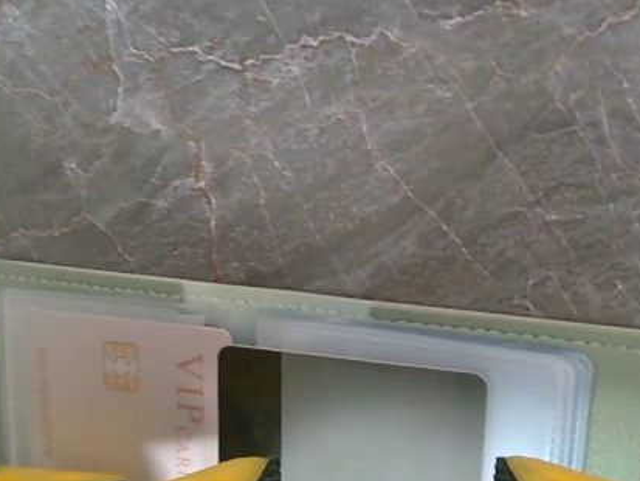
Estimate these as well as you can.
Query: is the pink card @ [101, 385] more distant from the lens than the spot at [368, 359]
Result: Yes.
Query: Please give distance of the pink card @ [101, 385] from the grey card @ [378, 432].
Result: ~0.067 meters.
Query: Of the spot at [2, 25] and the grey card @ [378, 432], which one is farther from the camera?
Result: The spot at [2, 25].
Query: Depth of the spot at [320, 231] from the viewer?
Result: ~0.127 meters.
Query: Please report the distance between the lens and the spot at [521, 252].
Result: ~0.112 meters.
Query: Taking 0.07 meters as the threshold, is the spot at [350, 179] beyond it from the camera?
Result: Yes.
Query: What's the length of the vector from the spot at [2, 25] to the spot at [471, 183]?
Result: ~0.115 meters.
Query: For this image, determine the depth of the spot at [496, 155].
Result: ~0.112 meters.
